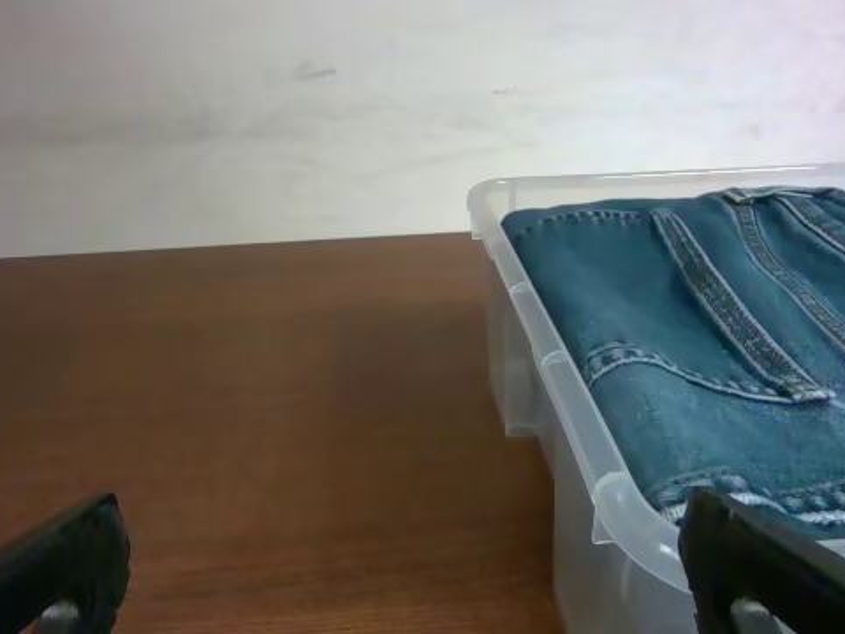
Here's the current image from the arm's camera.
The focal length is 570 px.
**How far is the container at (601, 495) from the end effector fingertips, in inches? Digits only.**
3.0

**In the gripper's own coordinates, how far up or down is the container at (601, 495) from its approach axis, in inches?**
down 1.4

